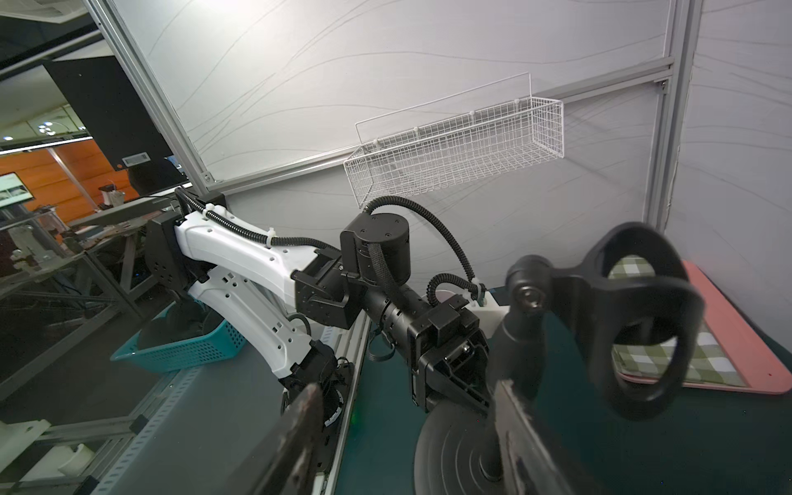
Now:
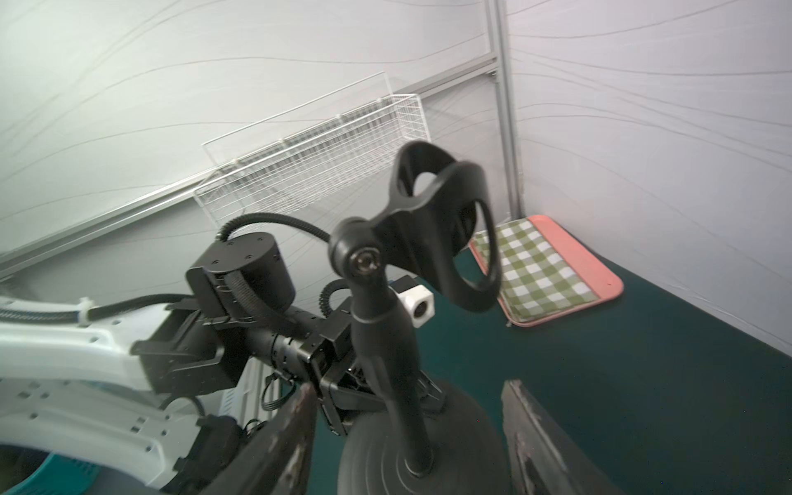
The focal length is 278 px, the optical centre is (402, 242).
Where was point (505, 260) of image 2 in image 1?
hidden
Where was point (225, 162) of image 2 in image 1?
[368, 141]
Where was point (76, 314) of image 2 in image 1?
[265, 238]
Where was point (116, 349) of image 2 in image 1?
[283, 271]
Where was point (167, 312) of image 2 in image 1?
[315, 254]
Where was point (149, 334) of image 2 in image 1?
[303, 267]
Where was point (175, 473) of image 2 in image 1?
[290, 372]
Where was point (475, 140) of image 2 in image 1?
[618, 156]
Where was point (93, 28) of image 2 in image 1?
[305, 27]
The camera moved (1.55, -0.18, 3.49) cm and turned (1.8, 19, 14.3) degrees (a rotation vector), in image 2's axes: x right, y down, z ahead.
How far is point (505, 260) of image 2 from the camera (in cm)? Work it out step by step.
Same point in image 1: hidden, so can't triangulate
Depth by eye ≈ 67.5 cm
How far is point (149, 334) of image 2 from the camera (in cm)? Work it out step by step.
Same point in image 1: (303, 267)
Lens distortion: small
Without the rotation = (303, 267) rotated by (-1.8, -19, -14.3) degrees = (194, 323)
Shift in x = 194 - 149 = 45 px
Pixels from centre = 194 - 402 = -208 px
Depth = (focal length × move right - pixels from centre × move ahead) / shift = (278 × 1.55 - (-208) × 3.49) / 45 = (430.9 - (-725.92)) / 45 = 1156.82 / 45 = 25.7 cm
